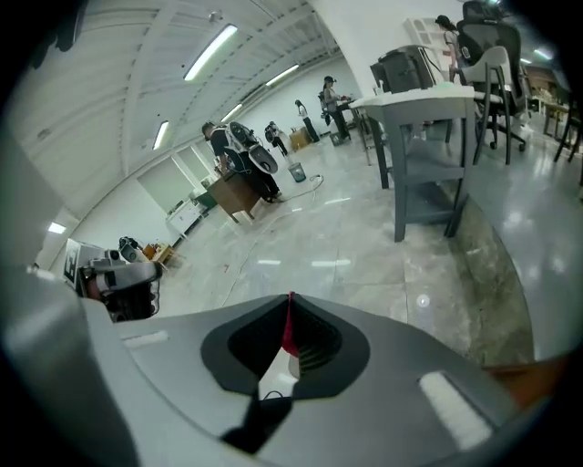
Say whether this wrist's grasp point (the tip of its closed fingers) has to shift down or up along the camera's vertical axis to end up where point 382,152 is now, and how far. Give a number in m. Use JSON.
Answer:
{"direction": "up", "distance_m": 0.659}

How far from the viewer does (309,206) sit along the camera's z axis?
153.0cm

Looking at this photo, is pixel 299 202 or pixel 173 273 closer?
pixel 299 202

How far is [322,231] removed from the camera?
1.147 m

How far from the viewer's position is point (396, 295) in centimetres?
54.8

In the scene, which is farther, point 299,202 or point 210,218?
point 210,218

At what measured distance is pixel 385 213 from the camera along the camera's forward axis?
3.068 feet

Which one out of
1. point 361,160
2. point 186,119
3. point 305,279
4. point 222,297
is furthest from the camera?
point 186,119

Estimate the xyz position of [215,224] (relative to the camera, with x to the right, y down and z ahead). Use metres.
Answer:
(-1.699, -0.051, 2.894)

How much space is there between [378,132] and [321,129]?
15.493 ft

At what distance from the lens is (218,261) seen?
1641 mm

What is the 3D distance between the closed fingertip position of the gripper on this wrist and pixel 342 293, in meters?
0.744

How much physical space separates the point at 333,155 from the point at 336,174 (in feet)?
3.259

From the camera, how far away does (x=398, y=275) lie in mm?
606

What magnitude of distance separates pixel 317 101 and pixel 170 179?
572.7 centimetres

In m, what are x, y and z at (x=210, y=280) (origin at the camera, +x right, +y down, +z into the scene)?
(-0.918, 0.618, 1.402)

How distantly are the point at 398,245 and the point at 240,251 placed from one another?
59.75 inches

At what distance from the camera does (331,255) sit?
0.930m

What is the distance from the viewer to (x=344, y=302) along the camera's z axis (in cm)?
66.3

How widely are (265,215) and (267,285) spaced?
3.601 ft

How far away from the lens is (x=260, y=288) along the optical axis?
1.010 metres

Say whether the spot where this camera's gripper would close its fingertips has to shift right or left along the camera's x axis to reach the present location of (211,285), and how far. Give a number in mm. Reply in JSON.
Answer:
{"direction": "left", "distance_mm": 857}

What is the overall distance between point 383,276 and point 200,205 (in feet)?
17.974

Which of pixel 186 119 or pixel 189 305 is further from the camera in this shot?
pixel 186 119

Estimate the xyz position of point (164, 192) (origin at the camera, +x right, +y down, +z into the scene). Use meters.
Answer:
(-4.153, -1.128, 3.522)

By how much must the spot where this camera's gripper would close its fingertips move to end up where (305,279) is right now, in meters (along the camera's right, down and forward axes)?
(0.111, 0.301, 0.783)

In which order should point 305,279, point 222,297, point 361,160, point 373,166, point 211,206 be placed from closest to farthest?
point 305,279, point 222,297, point 373,166, point 361,160, point 211,206
